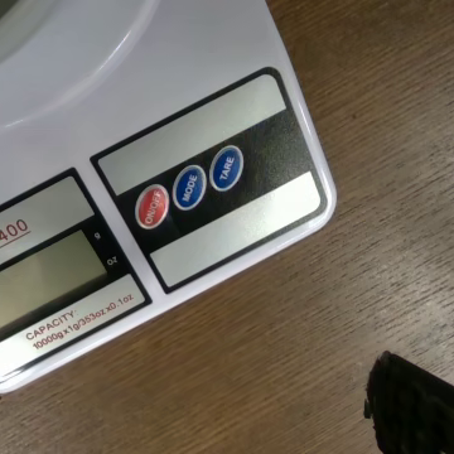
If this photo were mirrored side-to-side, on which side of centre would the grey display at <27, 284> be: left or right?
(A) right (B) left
(A) right
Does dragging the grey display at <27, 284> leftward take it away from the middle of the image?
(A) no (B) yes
(B) yes
